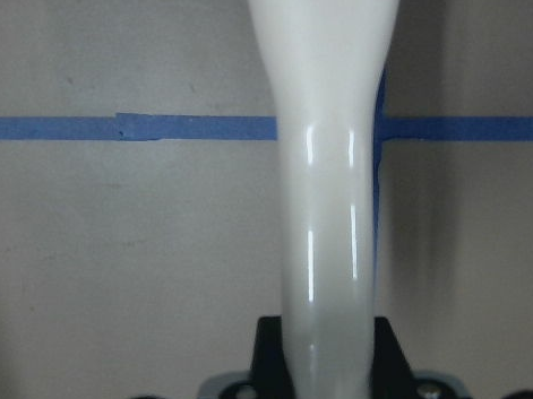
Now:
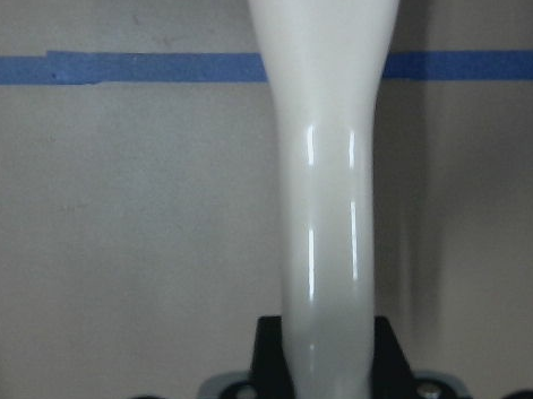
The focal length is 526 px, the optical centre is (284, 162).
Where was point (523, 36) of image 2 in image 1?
[521, 105]
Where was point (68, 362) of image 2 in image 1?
[122, 374]
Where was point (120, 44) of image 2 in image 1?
[178, 108]
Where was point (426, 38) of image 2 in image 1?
[440, 104]
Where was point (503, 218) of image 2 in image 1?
[504, 256]
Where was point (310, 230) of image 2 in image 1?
moved
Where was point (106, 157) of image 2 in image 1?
[163, 201]
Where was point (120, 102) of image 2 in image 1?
[177, 155]
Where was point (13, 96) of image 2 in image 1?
[85, 150]
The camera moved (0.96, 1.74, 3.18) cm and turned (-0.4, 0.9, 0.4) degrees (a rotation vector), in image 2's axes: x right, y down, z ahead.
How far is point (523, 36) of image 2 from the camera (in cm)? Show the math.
Same point in image 1: (521, 105)
Lens distortion: small
Corrected for the turn = (521, 105) rotated by (0.4, -0.9, -0.4) degrees = (511, 100)
Disparity in y = 100 - 36 = 64 px
Pixels from centre = 100 - 162 = -62 px
Depth = (focal length * move down - pixels from centre * move ahead) / disparity = (526 * 1.74 - (-62) * 3.18) / 64 = (915.24 - (-197.16)) / 64 = 1112.4 / 64 = 17.4 cm
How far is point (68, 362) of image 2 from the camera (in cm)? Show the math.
Same point in image 1: (122, 374)
Lens distortion: small
Corrected for the turn = (122, 374) rotated by (0.4, -0.9, -0.4) degrees = (115, 372)
Disparity in x = 115 - 68 = 47 px
Pixels from centre = 115 - 284 = -169 px
Depth = (focal length * move right - pixels from centre * move ahead) / disparity = (526 * 0.96 - (-169) * 3.18) / 47 = (504.96 - (-537.42)) / 47 = 1042.38 / 47 = 22.2 cm
